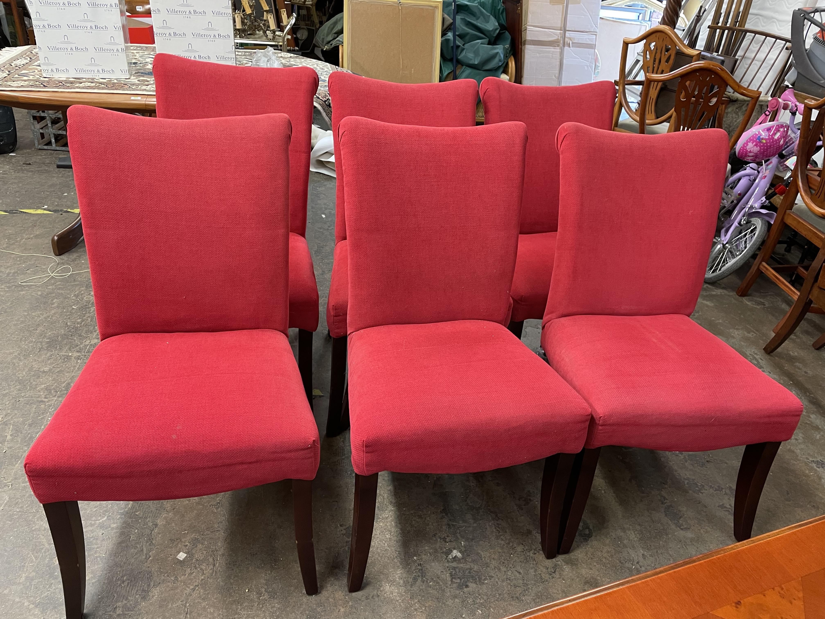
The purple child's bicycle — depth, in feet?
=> About 9.3ft.
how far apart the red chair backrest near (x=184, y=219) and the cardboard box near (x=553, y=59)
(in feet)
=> About 12.3ft.
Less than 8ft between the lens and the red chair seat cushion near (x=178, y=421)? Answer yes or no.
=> Yes.
